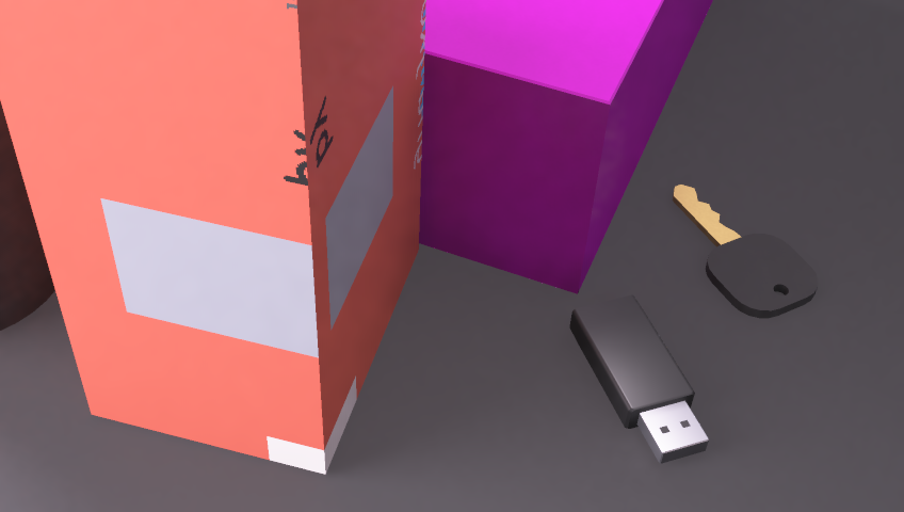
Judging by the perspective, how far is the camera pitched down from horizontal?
45 deg.
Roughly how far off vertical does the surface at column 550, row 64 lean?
90 deg.
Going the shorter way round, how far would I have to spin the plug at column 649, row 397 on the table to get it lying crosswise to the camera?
70 deg.
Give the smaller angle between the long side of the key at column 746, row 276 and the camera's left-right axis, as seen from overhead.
62 deg.
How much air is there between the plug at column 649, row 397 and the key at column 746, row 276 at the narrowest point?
2.6 cm.
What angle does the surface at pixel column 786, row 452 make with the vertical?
90 deg.
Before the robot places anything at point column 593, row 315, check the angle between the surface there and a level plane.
1 deg.
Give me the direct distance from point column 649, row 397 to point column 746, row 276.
5.5 cm.
